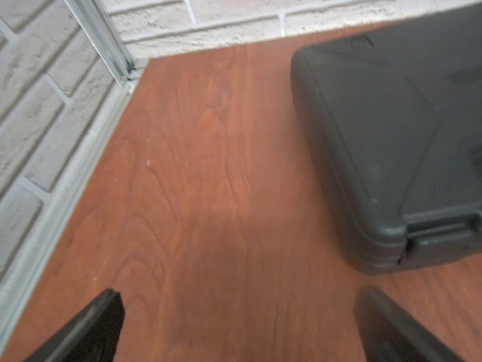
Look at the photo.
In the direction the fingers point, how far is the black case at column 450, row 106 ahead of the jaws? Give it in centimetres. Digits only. 9.3
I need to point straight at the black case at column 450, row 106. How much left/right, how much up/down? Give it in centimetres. 13.4 to the right / 4.1 up
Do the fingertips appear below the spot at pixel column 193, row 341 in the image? no
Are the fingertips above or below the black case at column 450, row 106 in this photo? below
